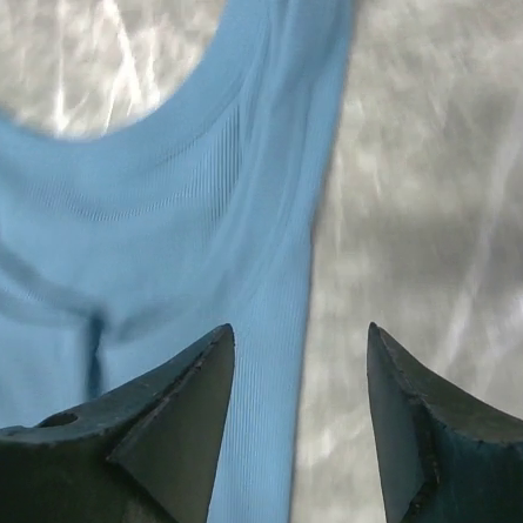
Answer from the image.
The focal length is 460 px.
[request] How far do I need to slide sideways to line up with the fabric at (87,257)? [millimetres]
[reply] It's 106 millimetres to the left.
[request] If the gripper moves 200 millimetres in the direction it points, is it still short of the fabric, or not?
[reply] no
